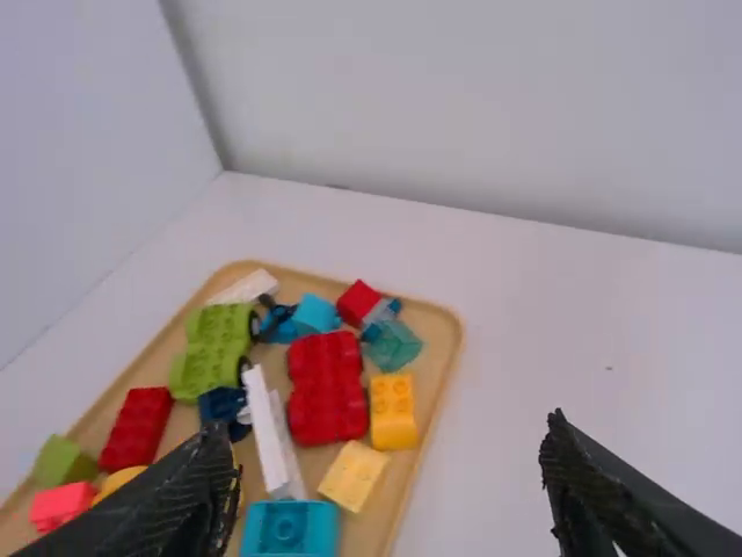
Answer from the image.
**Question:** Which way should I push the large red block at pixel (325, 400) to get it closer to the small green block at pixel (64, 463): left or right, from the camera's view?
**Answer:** Left.

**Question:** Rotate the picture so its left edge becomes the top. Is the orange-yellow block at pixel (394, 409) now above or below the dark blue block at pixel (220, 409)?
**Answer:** Below.

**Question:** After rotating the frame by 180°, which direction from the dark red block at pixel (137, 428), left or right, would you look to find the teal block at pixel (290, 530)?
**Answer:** Left.

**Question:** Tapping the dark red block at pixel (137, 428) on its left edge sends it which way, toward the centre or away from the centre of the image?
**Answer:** Toward the centre.

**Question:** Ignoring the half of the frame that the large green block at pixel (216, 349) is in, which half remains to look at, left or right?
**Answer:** Right.

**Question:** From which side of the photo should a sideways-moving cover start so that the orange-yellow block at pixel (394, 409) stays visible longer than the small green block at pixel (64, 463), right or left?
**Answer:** Left.

